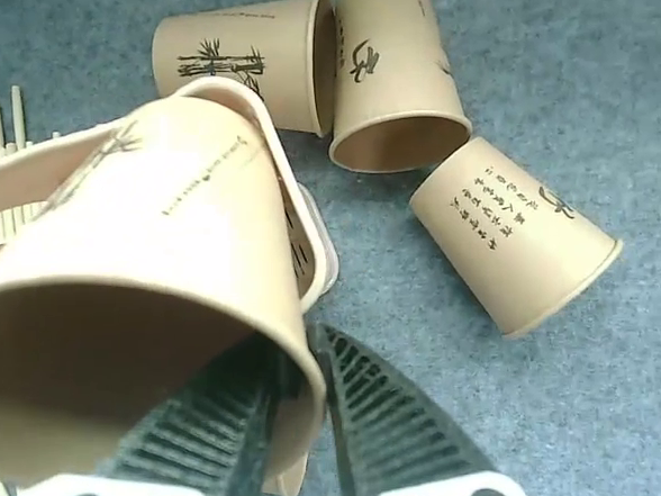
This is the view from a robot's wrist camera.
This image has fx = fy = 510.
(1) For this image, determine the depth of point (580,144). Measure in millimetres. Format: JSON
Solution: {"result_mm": 303}
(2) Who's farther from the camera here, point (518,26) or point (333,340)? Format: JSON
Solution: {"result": "point (518,26)"}
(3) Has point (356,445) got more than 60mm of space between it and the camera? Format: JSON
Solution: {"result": true}
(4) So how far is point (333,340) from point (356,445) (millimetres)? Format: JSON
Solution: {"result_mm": 33}
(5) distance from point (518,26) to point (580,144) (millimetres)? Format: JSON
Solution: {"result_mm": 82}
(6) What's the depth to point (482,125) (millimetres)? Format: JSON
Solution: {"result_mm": 305}
